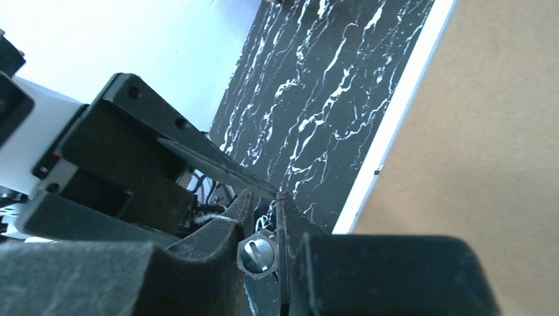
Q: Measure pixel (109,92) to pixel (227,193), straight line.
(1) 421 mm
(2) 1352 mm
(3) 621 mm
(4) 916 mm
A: 1
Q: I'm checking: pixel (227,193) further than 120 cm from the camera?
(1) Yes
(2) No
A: 2
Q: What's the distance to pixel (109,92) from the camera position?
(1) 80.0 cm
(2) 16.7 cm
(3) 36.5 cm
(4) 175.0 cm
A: 2
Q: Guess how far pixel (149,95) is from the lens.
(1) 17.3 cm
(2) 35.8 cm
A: 1
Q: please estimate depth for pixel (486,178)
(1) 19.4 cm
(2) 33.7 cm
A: 1
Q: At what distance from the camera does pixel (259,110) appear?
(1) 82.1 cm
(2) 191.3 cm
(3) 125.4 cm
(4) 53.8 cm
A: 4
